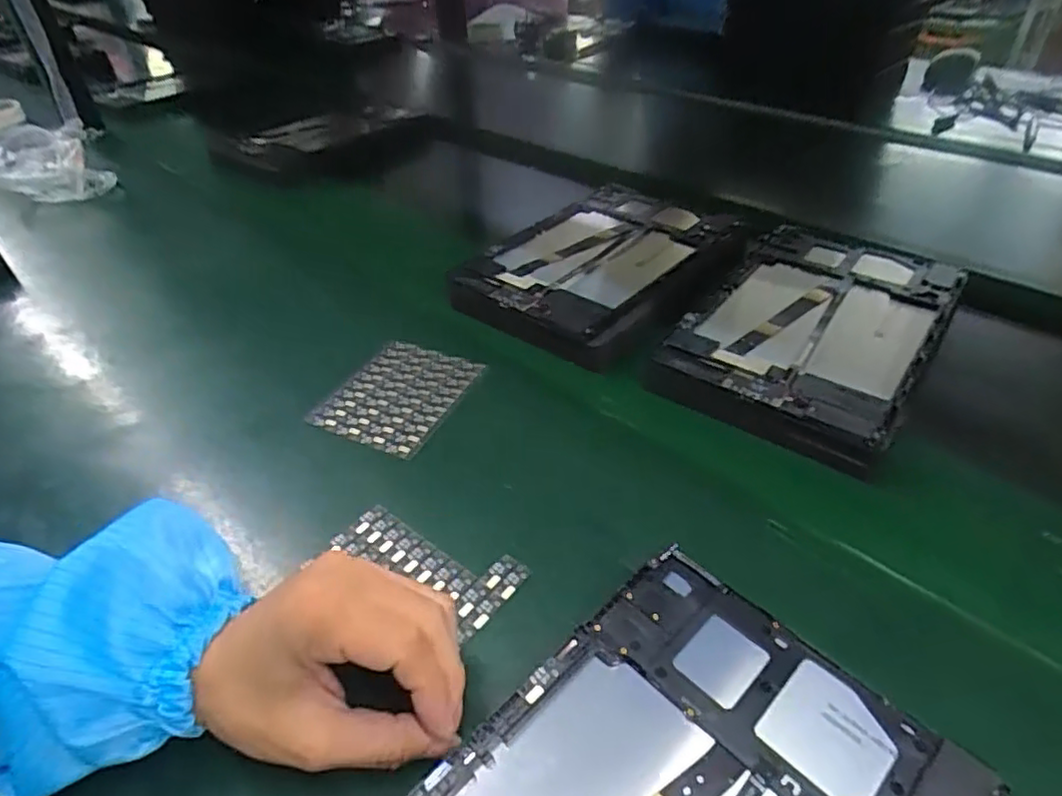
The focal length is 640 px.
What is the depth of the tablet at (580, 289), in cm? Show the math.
Endpoints: (451, 302), (747, 231)
Real size ≈ 26.0 cm
Apparent size = √((747 − 451)² + (302 − 231)²) = 304 px
Depth = focal length × real size ÷ apparent size = 640 × 26.0 ÷ 304 = 54.7 cm
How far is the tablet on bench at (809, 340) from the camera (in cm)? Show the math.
Endpoints: (680, 319), (903, 408)
Real size ≈ 17.5 cm
Apparent size = √((903 − 680)² + (408 − 319)²) = 240 px
Depth = focal length × real size ÷ apparent size = 640 × 17.5 ÷ 240 = 46.7 cm
